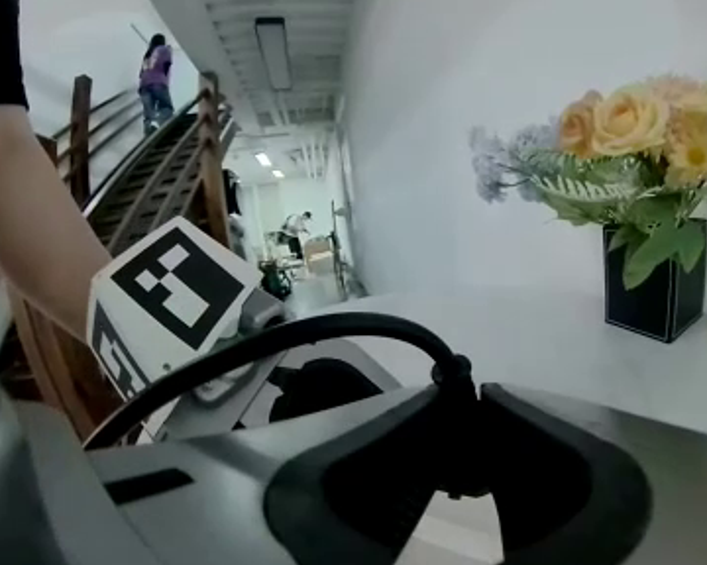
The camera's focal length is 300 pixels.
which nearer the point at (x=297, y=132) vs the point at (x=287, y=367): The point at (x=287, y=367)
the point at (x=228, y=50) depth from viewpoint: 2.72 metres
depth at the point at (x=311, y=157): 4.17 metres
